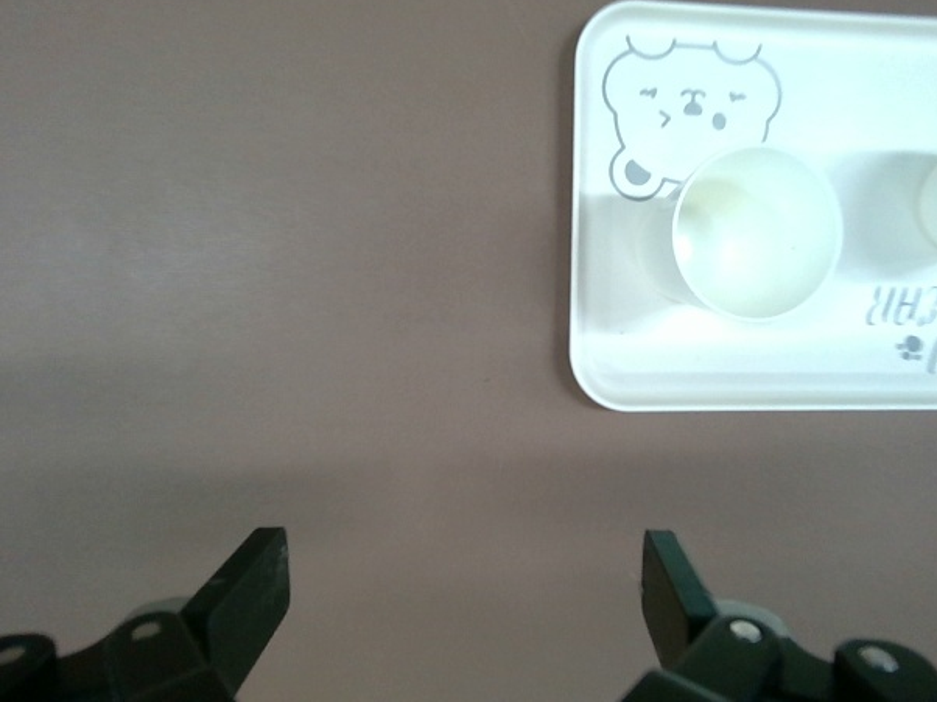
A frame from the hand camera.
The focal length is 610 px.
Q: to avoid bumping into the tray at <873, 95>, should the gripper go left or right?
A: left
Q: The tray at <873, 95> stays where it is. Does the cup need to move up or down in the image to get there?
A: up
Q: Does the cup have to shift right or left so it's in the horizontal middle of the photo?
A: left
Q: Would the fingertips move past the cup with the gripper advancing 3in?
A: no
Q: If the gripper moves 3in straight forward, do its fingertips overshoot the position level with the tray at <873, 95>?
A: no
